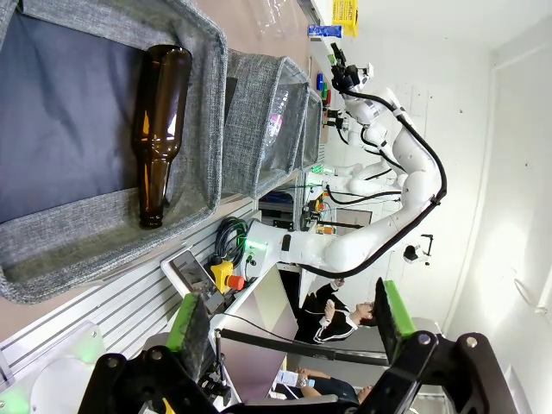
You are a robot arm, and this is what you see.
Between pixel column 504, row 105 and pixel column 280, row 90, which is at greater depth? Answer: Pixel column 504, row 105
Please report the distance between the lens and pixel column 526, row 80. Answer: Approx. 6 ft
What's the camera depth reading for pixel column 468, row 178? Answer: Approx. 10 ft
